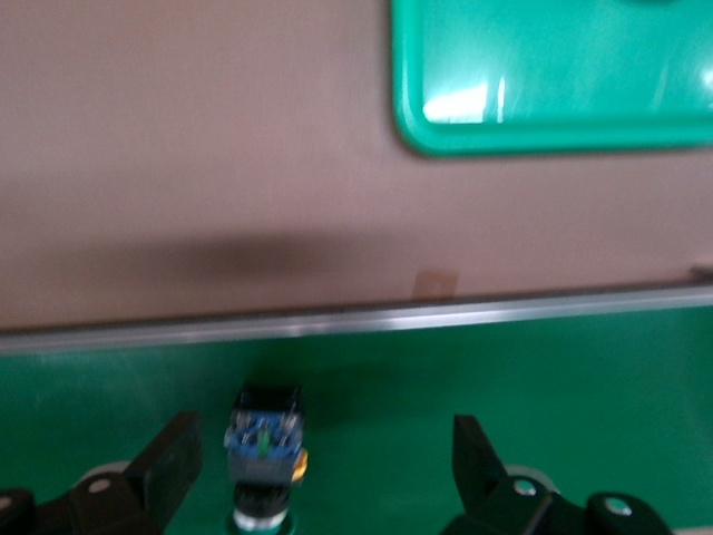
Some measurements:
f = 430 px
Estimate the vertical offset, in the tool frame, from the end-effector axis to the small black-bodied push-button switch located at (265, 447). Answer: Down 1.5 in
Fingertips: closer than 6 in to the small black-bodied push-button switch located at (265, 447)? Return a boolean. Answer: True
